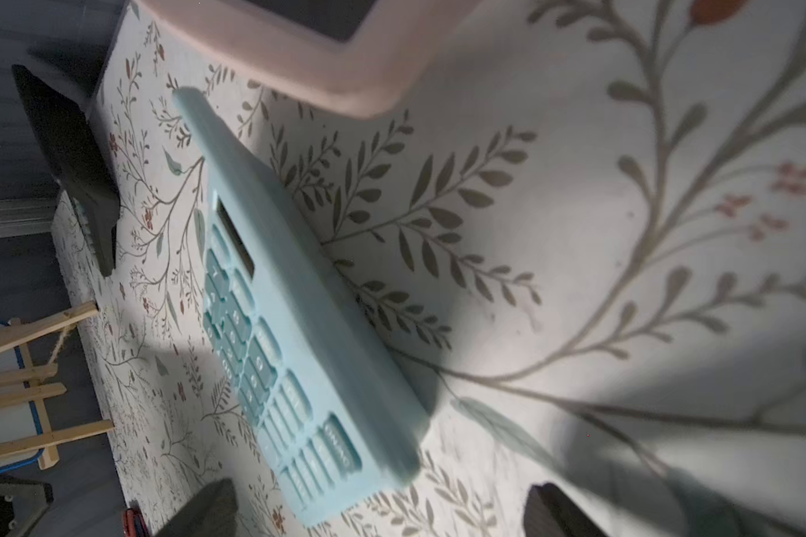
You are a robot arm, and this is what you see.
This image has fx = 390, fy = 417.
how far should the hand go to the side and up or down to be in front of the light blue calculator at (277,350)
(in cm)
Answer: left: 3.7, up: 0.9
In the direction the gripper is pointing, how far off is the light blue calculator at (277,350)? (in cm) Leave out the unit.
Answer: 4.7
